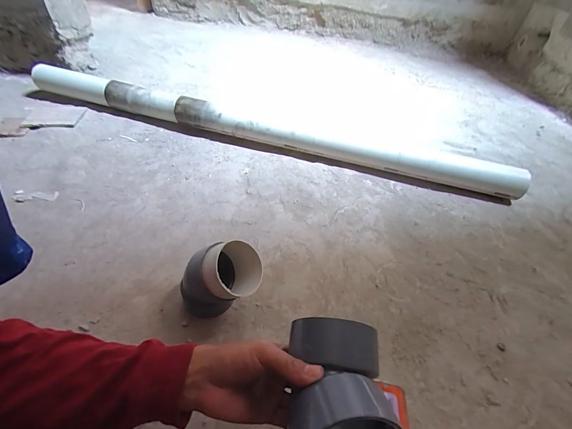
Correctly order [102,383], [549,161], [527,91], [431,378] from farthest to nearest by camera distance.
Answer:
[527,91], [549,161], [431,378], [102,383]

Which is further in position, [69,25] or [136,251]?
[69,25]

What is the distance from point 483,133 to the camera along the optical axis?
1.175 meters

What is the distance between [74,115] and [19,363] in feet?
3.232

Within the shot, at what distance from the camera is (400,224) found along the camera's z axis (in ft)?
2.399

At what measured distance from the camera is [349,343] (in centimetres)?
26.8

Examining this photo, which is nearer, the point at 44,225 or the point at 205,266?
the point at 205,266

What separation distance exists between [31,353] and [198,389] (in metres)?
0.152

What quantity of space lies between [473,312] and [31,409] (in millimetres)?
684

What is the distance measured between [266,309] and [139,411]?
29.7 cm

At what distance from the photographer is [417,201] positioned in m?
0.808

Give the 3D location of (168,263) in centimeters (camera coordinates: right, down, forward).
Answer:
(-25.0, 10.3, 60.0)

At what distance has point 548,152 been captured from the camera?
42.74 inches

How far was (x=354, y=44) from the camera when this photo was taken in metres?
2.051

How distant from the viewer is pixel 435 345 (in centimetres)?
51.6

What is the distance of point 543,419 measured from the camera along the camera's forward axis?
447mm

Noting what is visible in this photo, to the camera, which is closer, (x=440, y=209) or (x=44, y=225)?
(x=44, y=225)

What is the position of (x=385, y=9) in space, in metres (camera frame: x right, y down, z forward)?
(0.662, -1.360, 1.877)

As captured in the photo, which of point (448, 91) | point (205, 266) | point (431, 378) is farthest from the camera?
point (448, 91)

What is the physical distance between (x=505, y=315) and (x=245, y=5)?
2.271 m

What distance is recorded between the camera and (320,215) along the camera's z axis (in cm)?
72.6

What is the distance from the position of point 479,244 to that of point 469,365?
0.332m

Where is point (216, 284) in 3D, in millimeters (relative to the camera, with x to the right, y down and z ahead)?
(-103, 105, 420)
